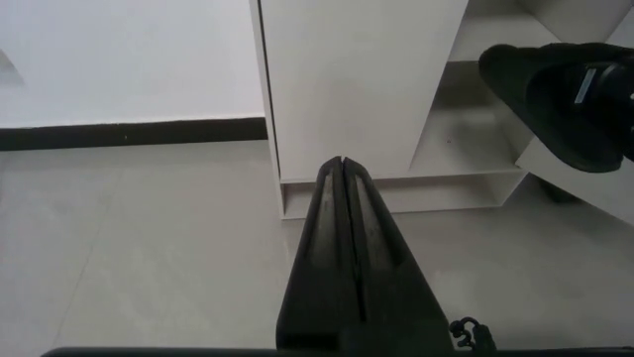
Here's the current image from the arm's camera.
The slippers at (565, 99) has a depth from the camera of 38 centimetres.
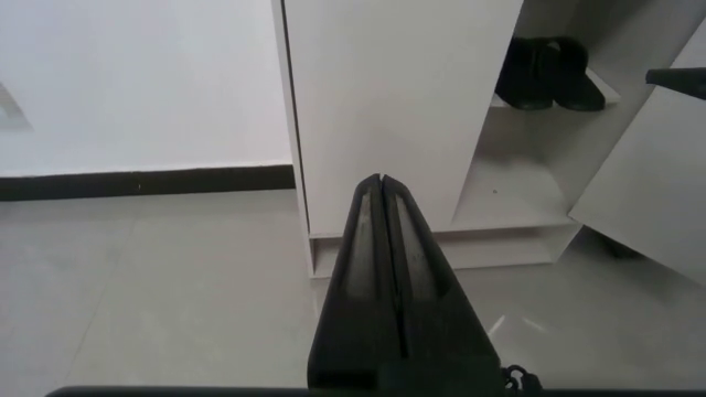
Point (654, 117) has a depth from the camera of 51 centimetres.
